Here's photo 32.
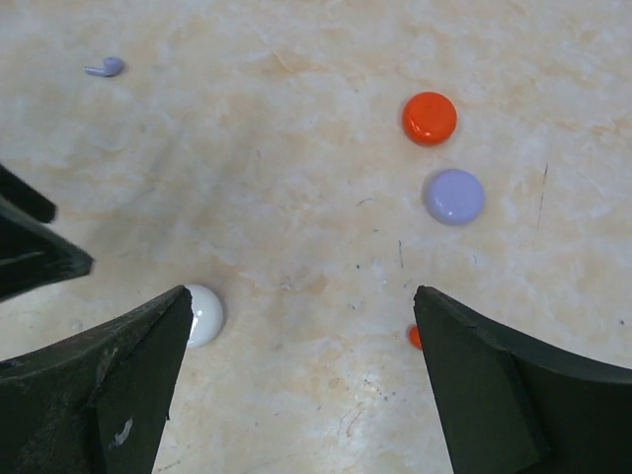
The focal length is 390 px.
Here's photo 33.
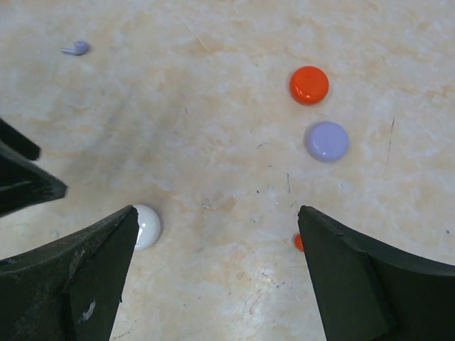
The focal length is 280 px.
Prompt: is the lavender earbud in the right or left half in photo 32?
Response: Left

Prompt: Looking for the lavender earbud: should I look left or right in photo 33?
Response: Left

